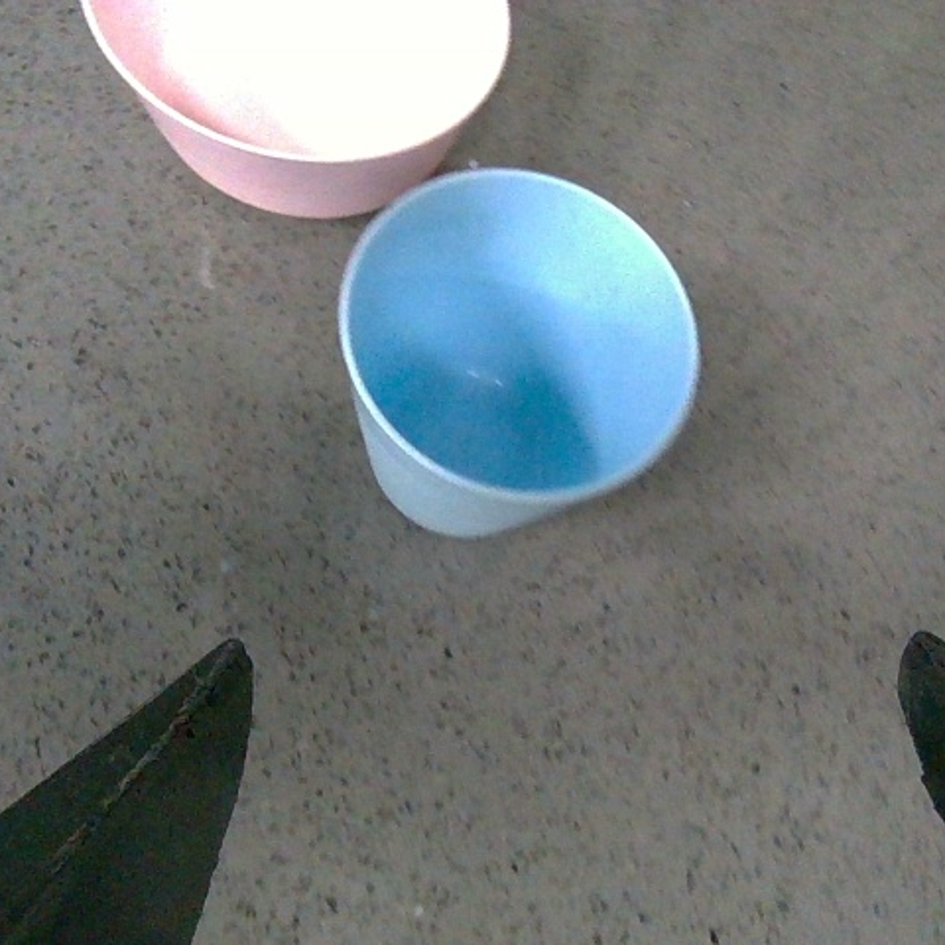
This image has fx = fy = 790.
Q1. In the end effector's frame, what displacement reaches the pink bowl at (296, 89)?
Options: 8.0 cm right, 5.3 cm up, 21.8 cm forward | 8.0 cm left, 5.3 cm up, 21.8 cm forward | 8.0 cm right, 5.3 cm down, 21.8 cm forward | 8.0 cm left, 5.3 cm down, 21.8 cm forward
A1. 8.0 cm left, 5.3 cm up, 21.8 cm forward

